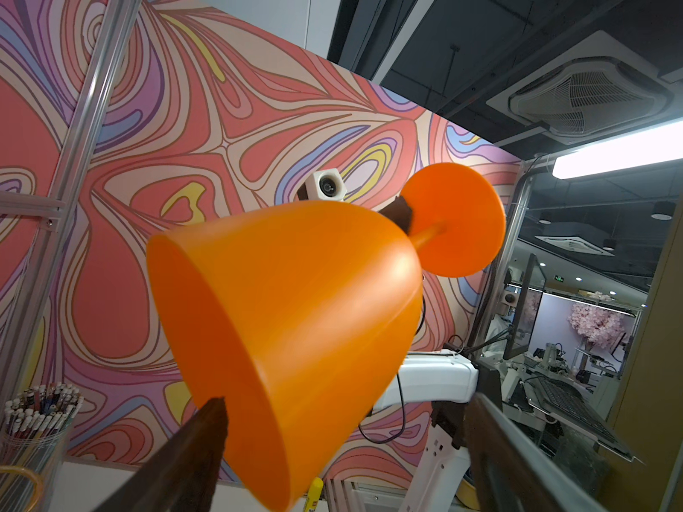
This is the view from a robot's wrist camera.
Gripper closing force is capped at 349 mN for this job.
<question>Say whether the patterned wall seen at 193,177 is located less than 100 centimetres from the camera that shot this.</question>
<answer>yes</answer>
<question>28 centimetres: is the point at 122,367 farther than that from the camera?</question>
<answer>yes</answer>
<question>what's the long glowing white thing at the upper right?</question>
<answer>A tube-style ceiling light</answer>
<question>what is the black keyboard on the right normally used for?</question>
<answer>Typing into a computer</answer>
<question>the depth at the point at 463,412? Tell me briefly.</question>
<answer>I'd estimate 42.8 centimetres.</answer>
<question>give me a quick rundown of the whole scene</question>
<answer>A large orange cone-shaped object with a round disc at its far end is in front of the camera, with dark gripper fingers at the bottom edge. Behind it is a wall with a swirling multicolored pattern, a white robot arm and a cup of pens or pencils. On the right, there's a monitor, a keyboard and a dark ceiling with lights and an air vent.</answer>
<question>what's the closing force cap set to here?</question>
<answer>The closing force cap is 349 mN.</answer>
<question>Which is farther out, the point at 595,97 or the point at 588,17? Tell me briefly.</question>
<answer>The point at 595,97 is more distant.</answer>
